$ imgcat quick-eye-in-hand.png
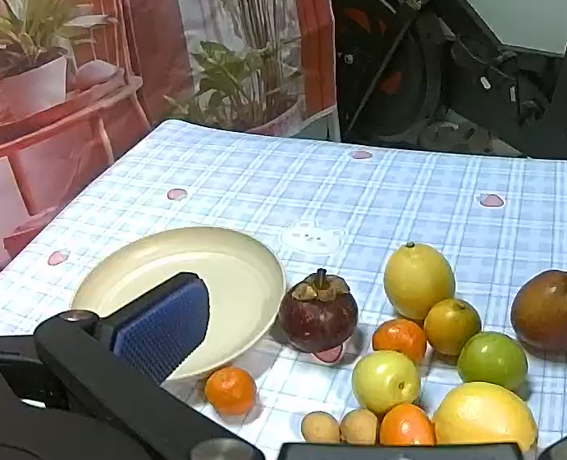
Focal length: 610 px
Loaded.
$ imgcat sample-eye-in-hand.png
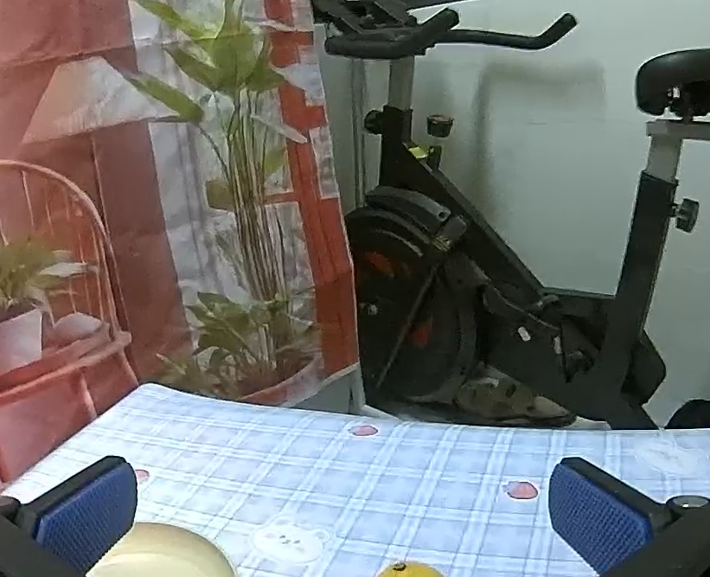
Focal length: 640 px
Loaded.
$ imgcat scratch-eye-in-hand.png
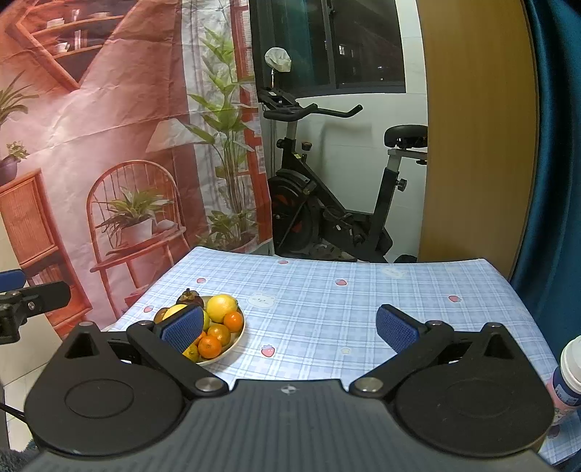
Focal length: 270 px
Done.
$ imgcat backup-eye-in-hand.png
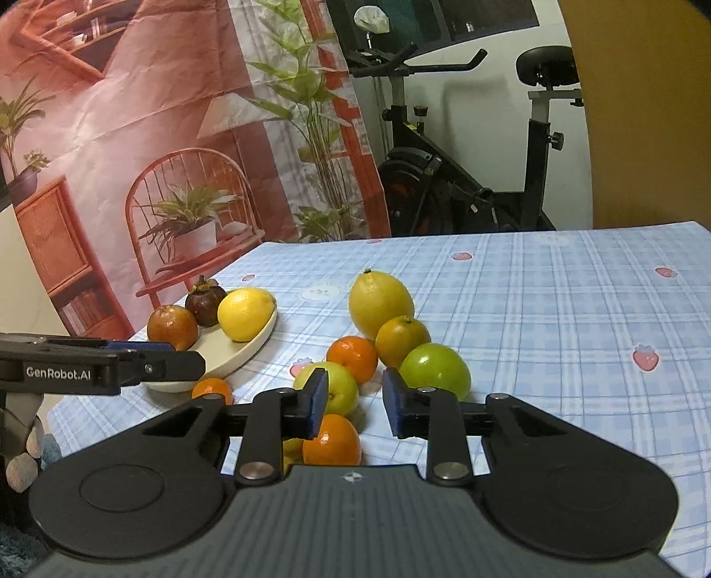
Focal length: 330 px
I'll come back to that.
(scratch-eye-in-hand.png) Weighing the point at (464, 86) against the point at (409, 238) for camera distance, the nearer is the point at (464, 86).
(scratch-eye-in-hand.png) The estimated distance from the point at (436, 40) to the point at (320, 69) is 117.4 centimetres.
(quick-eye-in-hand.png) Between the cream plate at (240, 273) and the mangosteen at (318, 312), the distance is 13.1 centimetres.
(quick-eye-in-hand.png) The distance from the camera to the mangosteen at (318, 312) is 44.9 centimetres.
